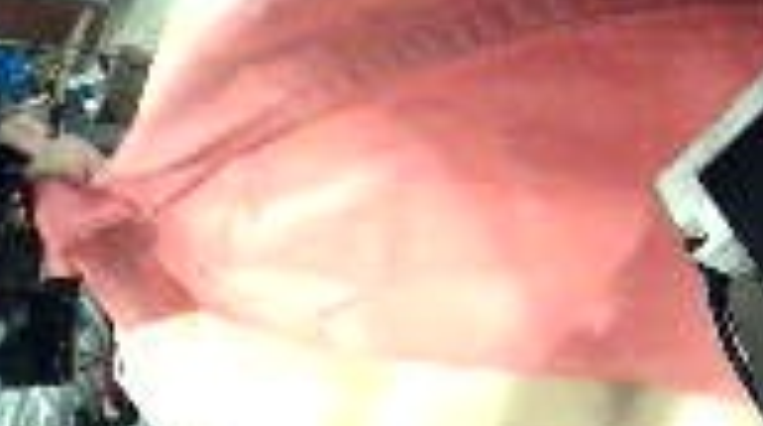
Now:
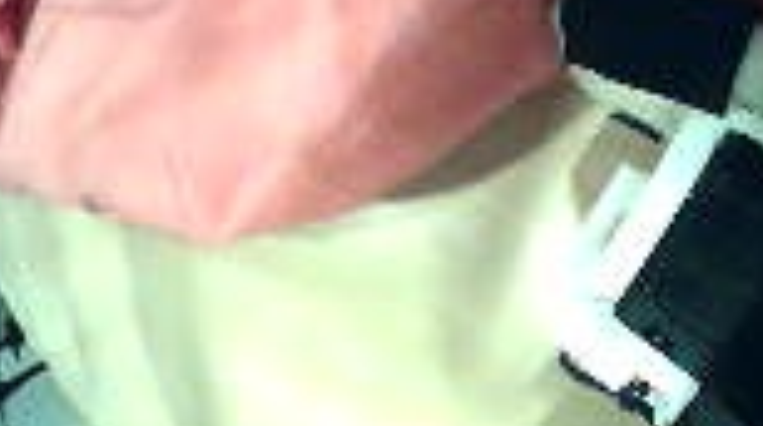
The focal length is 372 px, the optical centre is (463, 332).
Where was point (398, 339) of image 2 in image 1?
[740, 415]
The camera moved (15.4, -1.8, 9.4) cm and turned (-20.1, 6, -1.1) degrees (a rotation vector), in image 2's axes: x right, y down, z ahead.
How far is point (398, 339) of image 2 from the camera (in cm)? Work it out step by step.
In image 1: (740, 415)
Lens distortion: too large to triangulate
Depth by eye ≈ 10.3 cm
